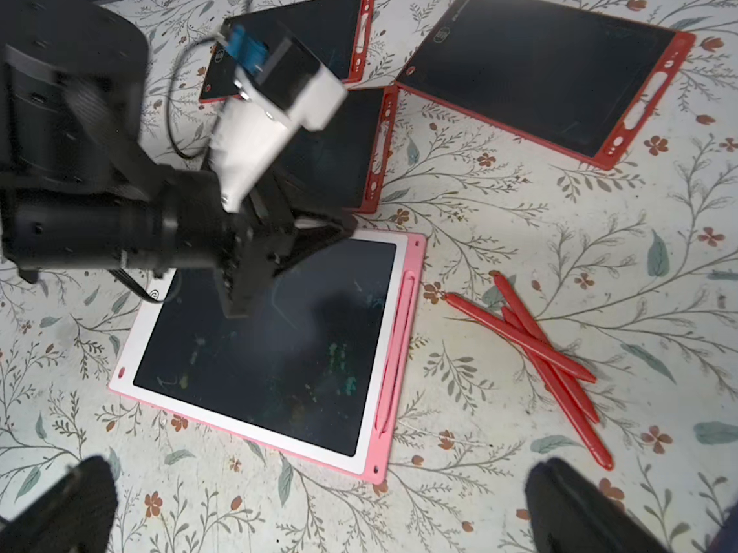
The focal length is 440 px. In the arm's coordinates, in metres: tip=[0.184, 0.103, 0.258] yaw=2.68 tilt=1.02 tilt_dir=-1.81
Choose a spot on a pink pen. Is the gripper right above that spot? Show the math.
Pink pen: pixel (400, 351)
Spot straight below the gripper: (451, 495)
Error right in the image: about -0.028 m
Error up in the image: about 0.094 m
Image right, in the arm's axes = (cos(yaw), sin(yaw)) = (cos(2.68), sin(2.68)) = (-0.895, 0.445)
Image up, in the arm's axes = (-sin(yaw), cos(yaw)) = (-0.445, -0.895)
Move = error right * image right + error up * image up = -0.028 * (-0.895, 0.445) + 0.094 * (-0.445, -0.895) = (-0.017, -0.097) m
Goal = tip + move = (0.184, 0.103) + (-0.017, -0.097) = (0.167, 0.006) m
Distance to move = sqrt((-0.017)^2 + (-0.097)^2) = 0.098 m
Lined up (within 0.02 m)? 0.098 >= 0.02, so no
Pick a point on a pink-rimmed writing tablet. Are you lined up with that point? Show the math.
Pink-rimmed writing tablet: pixel (237, 365)
Spot straight below the gripper: (451, 495)
Error right in the image: about -0.172 m
Error up in the image: about 0.093 m
Image right, in the arm's axes = (cos(yaw), sin(yaw)) = (cos(2.68), sin(2.68)) = (-0.895, 0.445)
Image up, in the arm's axes = (-sin(yaw), cos(yaw)) = (-0.445, -0.895)
Move = error right * image right + error up * image up = -0.172 * (-0.895, 0.445) + 0.093 * (-0.445, -0.895) = (0.113, -0.160) m
Goal = tip + move = (0.184, 0.103) + (0.113, -0.160) = (0.297, -0.057) m
Distance to move = sqrt(0.113^2 + (-0.160)^2) = 0.196 m
Lined up (within 0.02 m)? 0.196 >= 0.02, so no
